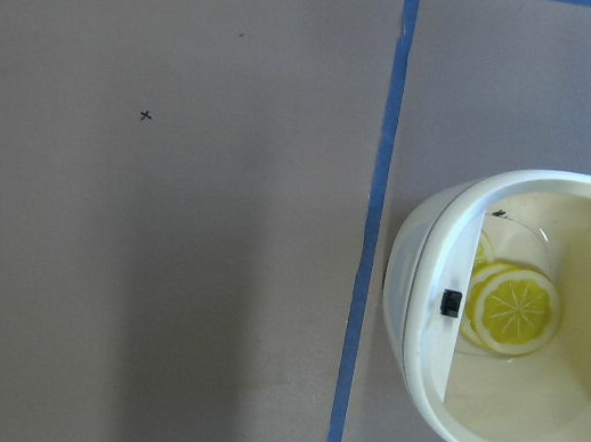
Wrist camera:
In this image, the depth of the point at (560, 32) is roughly 13.8 inches.
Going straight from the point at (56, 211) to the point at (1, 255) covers 2.0 inches.
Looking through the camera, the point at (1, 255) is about 14.6 inches away.
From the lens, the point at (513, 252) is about 13.8 inches away.
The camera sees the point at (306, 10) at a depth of 14.0 inches.
